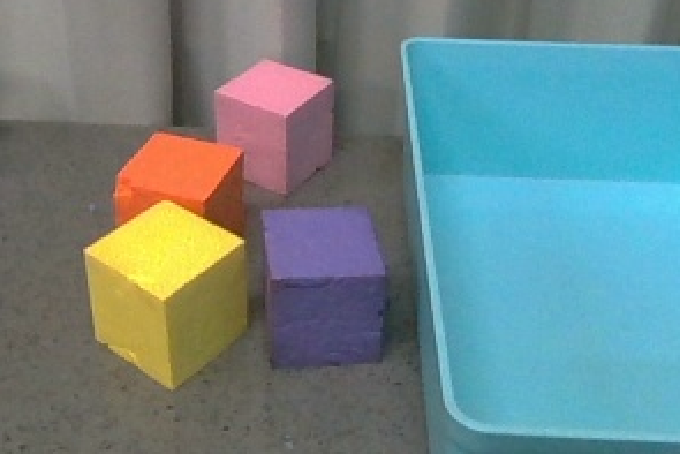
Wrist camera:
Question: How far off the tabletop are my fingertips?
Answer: To bring its tips level with the tabletop, the hand must descend 0.279 meters.

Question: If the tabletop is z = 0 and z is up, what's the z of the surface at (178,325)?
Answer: Measured up from the tabletop, the surface at (178,325) is at 0.040 meters.

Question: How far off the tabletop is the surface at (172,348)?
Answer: Measured up from the tabletop, the surface at (172,348) is at 0.028 meters.

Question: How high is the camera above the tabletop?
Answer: The lens's height over the tabletop is 0.350 meters.

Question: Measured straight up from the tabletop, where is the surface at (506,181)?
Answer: Relative to the tabletop, the height of the surface at (506,181) is 0.000 meters.

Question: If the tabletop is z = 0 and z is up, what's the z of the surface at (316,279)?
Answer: Relative to the tabletop, the height of the surface at (316,279) is 0.057 meters.

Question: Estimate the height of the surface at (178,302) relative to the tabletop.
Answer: Measured up from the tabletop, the surface at (178,302) is at 0.054 meters.

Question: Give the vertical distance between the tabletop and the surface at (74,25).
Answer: Measured up from the tabletop, the surface at (74,25) is at 0.075 meters.

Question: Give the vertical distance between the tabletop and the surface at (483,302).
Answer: Measured up from the tabletop, the surface at (483,302) is at 0.000 meters.

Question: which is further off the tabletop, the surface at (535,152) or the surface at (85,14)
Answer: Of the surface at (535,152) and the surface at (85,14), the surface at (85,14) is higher.

